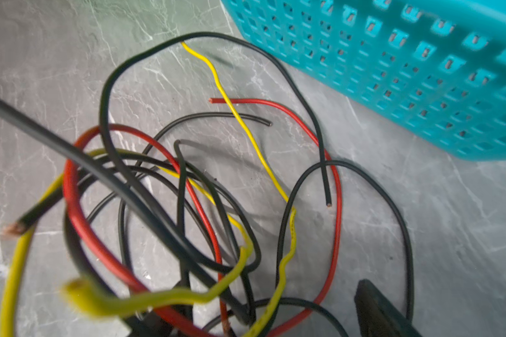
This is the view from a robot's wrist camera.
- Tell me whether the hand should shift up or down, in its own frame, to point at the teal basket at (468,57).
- up
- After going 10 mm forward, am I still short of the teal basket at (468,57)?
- yes
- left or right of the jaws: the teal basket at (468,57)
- right
